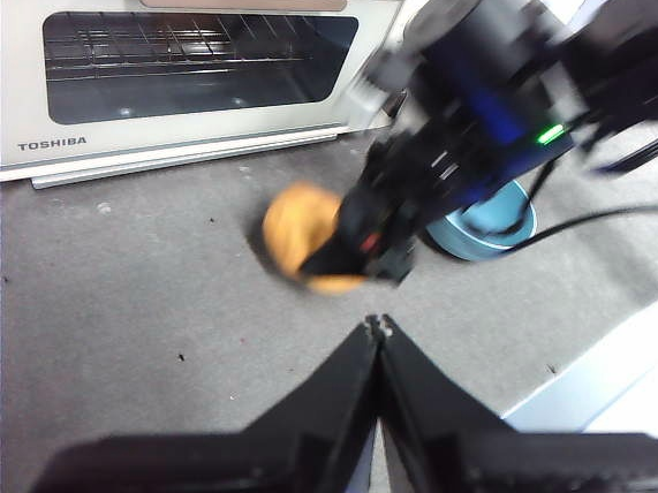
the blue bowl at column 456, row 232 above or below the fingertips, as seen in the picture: above
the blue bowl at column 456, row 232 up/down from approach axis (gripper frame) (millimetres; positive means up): -98
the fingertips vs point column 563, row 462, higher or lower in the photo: higher
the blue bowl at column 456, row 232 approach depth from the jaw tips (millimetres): 333
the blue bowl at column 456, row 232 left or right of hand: right
